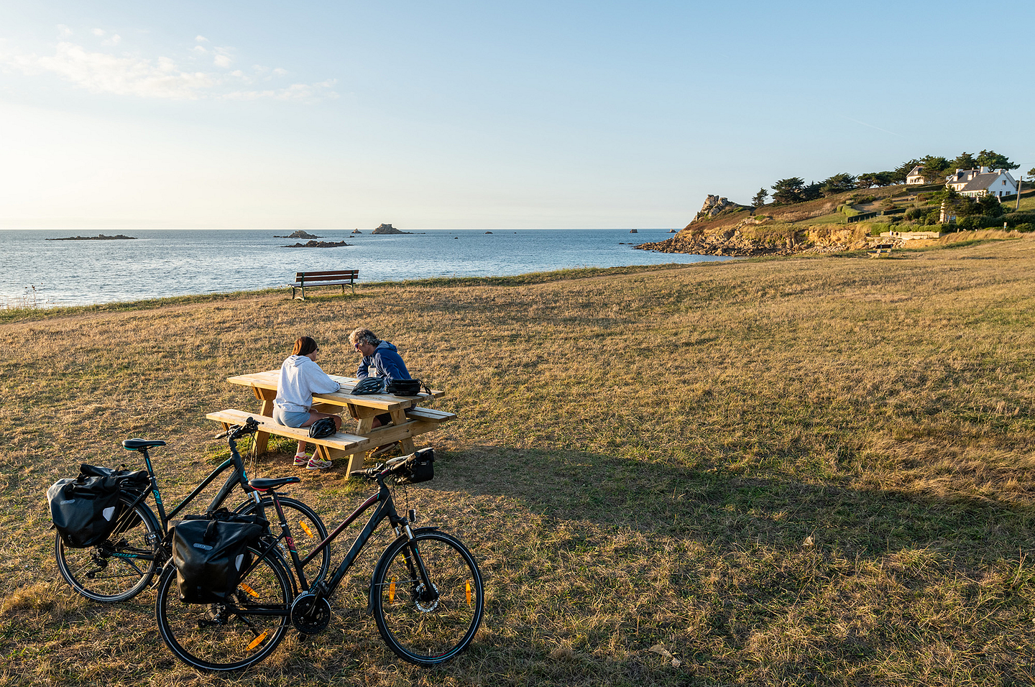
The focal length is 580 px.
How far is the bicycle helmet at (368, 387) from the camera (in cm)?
603.9
